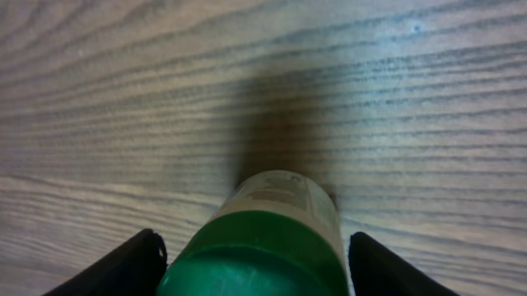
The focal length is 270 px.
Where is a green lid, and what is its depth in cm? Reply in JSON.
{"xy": [255, 254], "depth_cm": 7.2}
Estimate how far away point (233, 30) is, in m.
0.151
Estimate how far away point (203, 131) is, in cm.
16.4
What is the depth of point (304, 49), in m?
0.144
